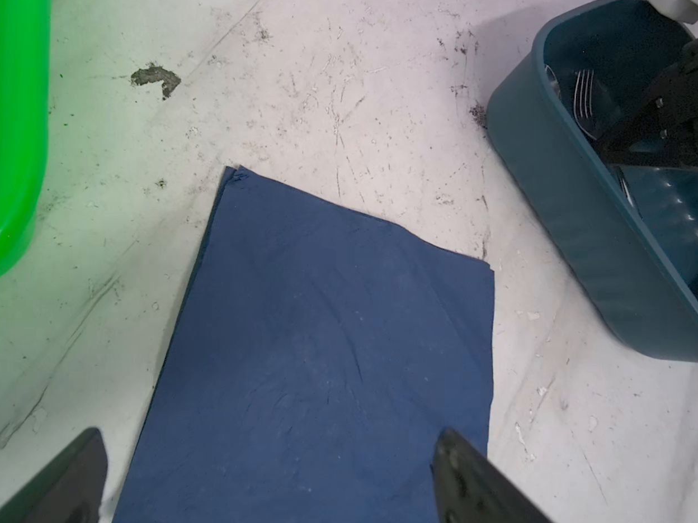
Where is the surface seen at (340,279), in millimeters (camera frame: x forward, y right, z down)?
(249, -8, 10)

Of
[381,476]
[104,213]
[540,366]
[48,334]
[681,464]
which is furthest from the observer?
[681,464]

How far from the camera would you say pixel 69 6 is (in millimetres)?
218

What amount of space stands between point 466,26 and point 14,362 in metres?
0.410

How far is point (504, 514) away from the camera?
0.077m

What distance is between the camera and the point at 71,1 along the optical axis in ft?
0.719

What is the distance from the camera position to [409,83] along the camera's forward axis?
0.311 m

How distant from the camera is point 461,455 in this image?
9.2 centimetres

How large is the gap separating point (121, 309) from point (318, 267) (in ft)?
0.397

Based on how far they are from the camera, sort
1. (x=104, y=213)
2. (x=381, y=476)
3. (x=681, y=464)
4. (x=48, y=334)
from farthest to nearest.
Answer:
(x=681, y=464) → (x=381, y=476) → (x=104, y=213) → (x=48, y=334)

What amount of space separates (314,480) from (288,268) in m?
0.112

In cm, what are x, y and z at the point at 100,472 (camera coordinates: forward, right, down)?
(8.5, -6.0, 4.8)

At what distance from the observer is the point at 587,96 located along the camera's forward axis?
1.228ft

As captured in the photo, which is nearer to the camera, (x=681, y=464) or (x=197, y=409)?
(x=197, y=409)

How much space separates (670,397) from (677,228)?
0.434 ft

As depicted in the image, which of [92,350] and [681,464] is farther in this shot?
[681,464]

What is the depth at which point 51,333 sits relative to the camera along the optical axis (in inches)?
7.09

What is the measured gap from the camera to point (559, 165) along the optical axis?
0.282m

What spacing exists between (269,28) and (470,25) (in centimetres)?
18.6

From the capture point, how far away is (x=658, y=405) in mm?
324

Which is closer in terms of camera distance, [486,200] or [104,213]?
[104,213]

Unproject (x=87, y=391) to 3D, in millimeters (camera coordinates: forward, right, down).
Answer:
(182, -139, 65)

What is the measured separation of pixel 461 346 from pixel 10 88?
271mm
